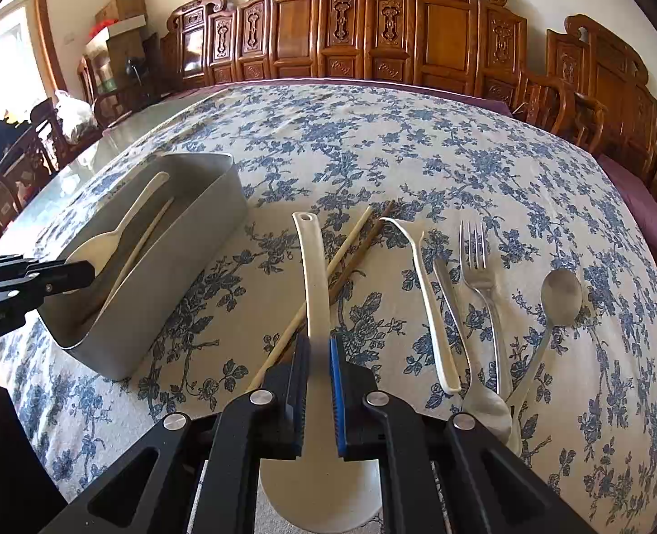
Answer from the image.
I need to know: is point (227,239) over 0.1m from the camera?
Yes.
